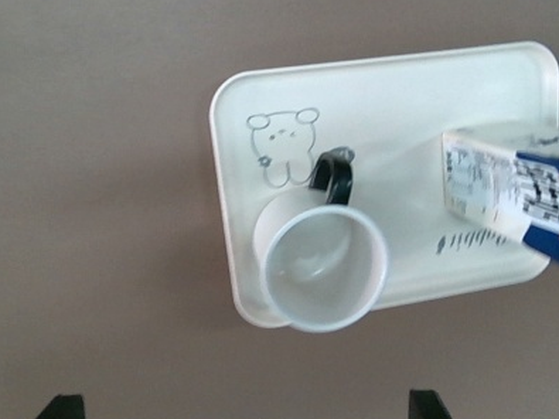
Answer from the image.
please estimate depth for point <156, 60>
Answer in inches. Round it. The depth of point <156, 60> is 17in.
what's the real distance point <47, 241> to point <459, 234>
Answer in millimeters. The distance of point <47, 241> from point <459, 234> is about 358mm.
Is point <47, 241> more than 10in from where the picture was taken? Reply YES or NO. YES
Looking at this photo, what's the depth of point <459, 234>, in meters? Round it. From the lens, point <459, 234> is about 0.50m away.
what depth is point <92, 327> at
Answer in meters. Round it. Seen from the camera, point <92, 327> lies at a depth of 0.47m.
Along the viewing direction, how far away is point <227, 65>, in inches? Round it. The distance between the lens and point <227, 65> is 17in.
